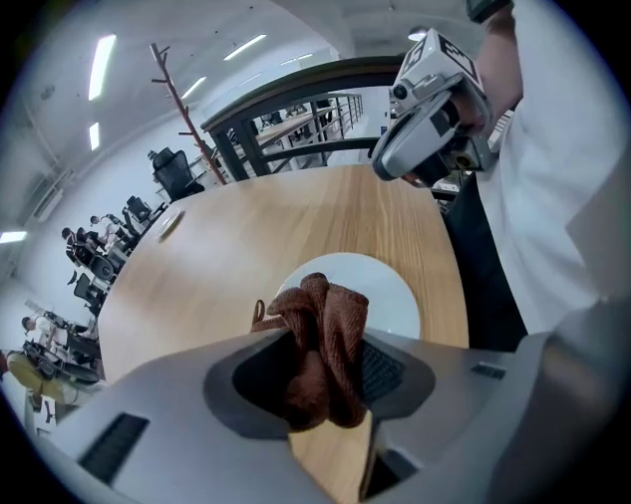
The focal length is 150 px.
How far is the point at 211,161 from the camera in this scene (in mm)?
805

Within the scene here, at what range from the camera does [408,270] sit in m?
0.176

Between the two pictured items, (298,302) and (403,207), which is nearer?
(298,302)

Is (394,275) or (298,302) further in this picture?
(394,275)

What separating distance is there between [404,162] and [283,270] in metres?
0.199

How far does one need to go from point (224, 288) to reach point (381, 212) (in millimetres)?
301

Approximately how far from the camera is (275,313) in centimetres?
9.2

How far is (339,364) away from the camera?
0.071m

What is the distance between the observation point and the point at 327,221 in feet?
0.867

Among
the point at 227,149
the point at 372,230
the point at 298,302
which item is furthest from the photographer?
the point at 227,149

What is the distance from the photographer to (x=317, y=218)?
27.6 centimetres

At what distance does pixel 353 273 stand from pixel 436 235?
0.146m

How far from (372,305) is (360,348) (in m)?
0.096

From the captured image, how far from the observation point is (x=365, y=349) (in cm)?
7.2

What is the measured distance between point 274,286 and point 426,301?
0.199 meters

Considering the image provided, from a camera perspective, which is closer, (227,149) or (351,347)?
(351,347)

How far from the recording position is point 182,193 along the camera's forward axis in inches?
55.64

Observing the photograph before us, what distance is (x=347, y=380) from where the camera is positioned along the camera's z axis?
0.223 feet

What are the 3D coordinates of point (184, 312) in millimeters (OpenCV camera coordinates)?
(-248, 114, 221)

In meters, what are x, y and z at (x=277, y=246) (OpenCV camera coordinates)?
(-0.066, -0.010, 0.259)

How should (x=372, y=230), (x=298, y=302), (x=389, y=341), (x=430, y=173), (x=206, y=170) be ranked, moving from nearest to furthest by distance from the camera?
(x=389, y=341) < (x=298, y=302) < (x=430, y=173) < (x=372, y=230) < (x=206, y=170)

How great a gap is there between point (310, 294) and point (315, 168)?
41.4 centimetres

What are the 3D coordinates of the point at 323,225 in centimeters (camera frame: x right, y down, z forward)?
(1.4, -4.7, 26.1)
